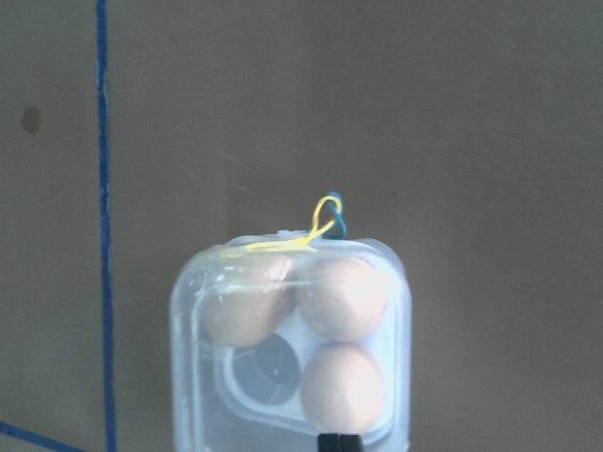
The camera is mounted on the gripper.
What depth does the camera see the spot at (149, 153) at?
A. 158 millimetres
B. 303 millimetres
B
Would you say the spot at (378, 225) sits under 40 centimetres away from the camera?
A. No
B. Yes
B
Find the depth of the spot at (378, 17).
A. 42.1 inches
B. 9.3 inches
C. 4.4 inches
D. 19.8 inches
B
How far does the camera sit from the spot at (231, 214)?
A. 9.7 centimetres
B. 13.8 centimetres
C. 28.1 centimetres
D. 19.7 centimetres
C
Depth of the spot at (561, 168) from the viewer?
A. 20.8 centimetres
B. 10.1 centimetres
A
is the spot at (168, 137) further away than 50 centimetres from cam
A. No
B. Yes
A
